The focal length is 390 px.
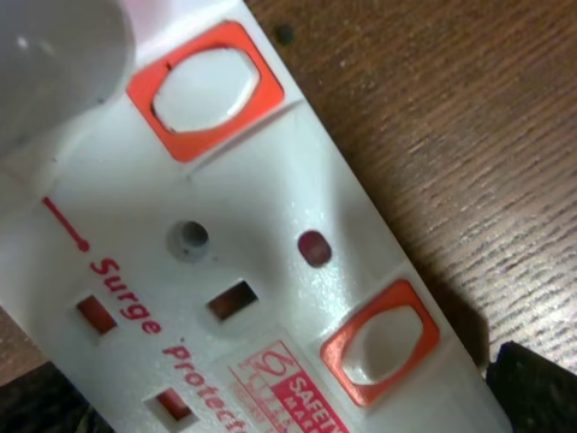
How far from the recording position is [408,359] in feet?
0.241

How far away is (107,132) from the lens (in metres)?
0.063

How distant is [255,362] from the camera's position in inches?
2.79

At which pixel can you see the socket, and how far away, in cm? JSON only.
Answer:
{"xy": [230, 265], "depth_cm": 6.8}

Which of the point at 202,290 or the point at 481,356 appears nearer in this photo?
the point at 202,290

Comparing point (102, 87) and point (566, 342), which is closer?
point (102, 87)

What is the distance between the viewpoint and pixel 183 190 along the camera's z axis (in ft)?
0.211

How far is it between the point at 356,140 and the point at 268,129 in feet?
0.095

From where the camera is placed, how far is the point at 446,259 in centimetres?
9.2

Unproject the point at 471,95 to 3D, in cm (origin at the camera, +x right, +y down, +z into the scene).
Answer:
(4.1, -2.7, 8.5)

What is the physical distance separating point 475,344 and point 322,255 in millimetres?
56

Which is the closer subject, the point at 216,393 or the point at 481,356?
the point at 216,393

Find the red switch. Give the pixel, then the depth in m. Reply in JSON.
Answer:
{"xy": [373, 340], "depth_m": 0.072}

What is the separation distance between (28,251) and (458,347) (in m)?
0.081

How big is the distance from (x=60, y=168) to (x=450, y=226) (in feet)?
0.263

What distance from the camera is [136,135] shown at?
63 mm

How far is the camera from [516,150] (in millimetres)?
87

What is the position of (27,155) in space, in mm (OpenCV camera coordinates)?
(-42, -10, 65)

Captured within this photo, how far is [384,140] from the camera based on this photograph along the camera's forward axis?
8.7 cm
